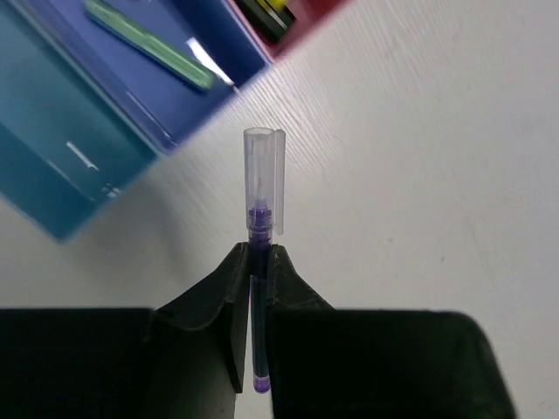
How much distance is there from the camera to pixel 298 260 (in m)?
0.308

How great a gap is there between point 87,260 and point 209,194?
10.5cm

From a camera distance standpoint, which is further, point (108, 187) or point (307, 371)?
point (108, 187)

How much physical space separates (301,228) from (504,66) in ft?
0.757

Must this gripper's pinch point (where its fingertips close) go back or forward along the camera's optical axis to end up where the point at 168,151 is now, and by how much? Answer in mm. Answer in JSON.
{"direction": "forward", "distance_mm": 32}

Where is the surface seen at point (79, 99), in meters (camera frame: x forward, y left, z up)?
(0.223, 0.127, 0.075)

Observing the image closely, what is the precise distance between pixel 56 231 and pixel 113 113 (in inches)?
3.60

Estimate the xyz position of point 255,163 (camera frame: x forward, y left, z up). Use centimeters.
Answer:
(13.2, 0.7, 1.9)

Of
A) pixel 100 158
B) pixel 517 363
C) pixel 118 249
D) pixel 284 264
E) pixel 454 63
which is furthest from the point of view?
pixel 517 363

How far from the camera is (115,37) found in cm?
21.7

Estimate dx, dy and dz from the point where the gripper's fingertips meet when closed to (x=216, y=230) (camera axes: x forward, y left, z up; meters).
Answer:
(0.130, 0.041, 0.003)

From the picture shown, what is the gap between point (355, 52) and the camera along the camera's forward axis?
26.4 cm

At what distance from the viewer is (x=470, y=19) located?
0.280m

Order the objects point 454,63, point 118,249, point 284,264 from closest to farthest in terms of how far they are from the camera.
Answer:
point 284,264 < point 118,249 < point 454,63

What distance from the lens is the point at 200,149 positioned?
256mm

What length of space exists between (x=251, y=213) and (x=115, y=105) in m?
0.092

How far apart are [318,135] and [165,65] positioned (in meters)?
0.125

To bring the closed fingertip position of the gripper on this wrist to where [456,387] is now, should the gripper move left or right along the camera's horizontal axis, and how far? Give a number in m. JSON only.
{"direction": "right", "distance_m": 0.021}

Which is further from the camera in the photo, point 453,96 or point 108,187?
point 453,96

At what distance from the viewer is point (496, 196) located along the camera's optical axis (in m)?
0.345

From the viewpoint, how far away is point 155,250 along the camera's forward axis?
0.890ft

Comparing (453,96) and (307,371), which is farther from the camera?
(453,96)

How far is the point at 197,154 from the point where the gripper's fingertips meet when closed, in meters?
0.133

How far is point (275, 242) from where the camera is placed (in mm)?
297

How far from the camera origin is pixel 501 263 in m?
0.376

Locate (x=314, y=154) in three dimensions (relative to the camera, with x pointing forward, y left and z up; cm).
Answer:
(28.1, -3.4, 4.7)

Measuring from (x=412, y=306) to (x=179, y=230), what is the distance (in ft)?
0.828
